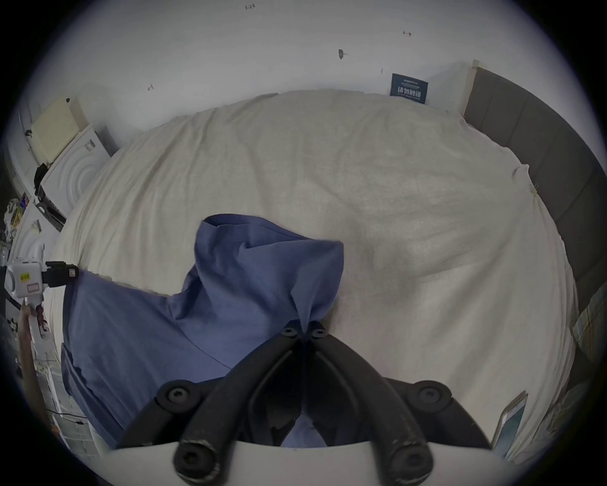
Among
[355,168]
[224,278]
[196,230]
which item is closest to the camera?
[224,278]

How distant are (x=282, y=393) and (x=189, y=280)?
164 millimetres

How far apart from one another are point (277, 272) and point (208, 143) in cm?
38.2

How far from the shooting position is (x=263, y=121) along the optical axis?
375mm

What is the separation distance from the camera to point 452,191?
0.687 feet

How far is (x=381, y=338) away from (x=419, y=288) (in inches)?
2.52

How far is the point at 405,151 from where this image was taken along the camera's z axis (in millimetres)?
266

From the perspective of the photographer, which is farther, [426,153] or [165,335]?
[426,153]

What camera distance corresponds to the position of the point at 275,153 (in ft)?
0.94

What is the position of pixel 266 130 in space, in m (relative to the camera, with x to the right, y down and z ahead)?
(-0.080, -0.248, 0.342)

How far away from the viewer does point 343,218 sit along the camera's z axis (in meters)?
0.20

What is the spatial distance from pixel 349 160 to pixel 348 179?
4.8 cm

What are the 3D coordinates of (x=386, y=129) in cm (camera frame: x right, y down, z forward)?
(18.3, -24.9, 31.7)

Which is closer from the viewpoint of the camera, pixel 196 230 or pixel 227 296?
pixel 227 296

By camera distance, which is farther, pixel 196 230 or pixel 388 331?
pixel 196 230

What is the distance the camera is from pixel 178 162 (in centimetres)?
32.1

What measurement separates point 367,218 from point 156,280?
0.913ft

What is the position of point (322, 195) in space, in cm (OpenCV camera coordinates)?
(2.4, -6.0, 22.3)

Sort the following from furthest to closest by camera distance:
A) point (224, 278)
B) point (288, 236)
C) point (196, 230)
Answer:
point (196, 230) > point (288, 236) > point (224, 278)

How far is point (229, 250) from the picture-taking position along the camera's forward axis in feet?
0.61

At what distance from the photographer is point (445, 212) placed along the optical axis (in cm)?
19.3

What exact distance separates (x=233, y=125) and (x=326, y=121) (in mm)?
243

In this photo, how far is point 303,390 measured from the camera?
0.08 m
